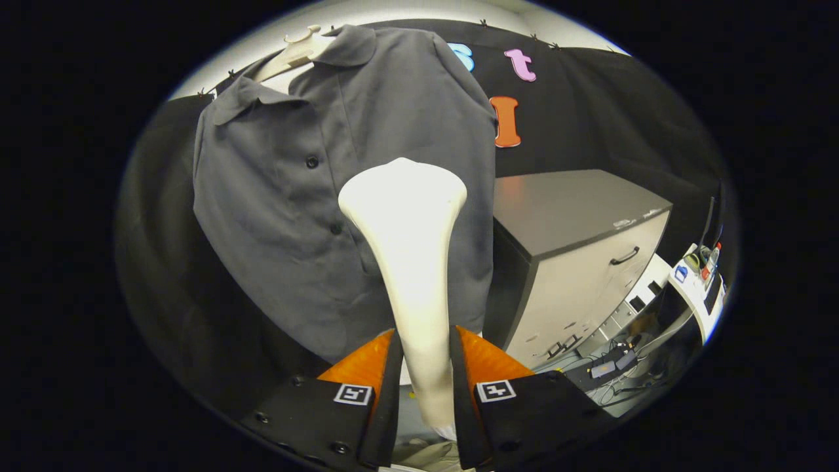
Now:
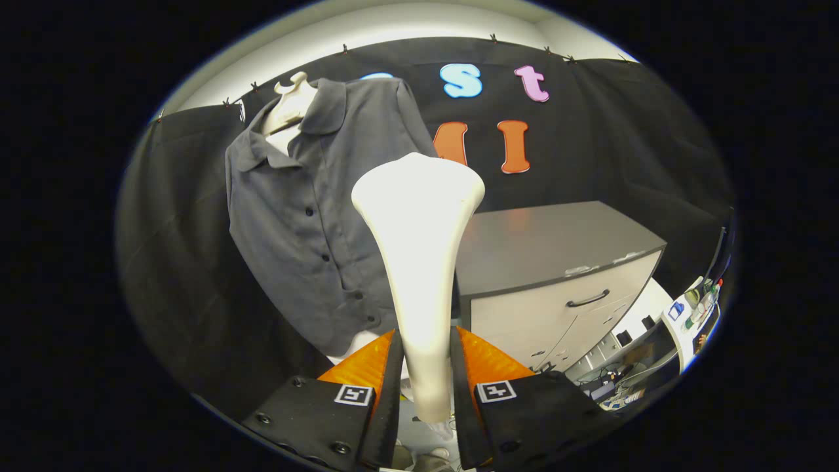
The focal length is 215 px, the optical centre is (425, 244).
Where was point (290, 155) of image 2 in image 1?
[291, 93]
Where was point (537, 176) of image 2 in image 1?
[528, 151]
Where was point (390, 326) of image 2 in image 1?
hidden
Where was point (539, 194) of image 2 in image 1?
[529, 170]
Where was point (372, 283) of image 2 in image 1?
hidden
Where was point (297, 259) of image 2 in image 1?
[292, 238]
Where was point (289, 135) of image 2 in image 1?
[292, 75]
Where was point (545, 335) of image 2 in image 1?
[583, 304]
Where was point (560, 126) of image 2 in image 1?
[547, 104]
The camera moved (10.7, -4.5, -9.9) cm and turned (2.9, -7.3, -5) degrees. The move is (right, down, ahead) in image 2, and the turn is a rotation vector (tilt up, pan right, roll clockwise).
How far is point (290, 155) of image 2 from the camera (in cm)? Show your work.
Match in image 1: (291, 93)
Lens distortion: too large to triangulate
Depth ≈ 28.8 cm
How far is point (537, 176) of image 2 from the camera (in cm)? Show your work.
Match in image 1: (528, 151)
Lens distortion: too large to triangulate
Depth ≈ 103.7 cm
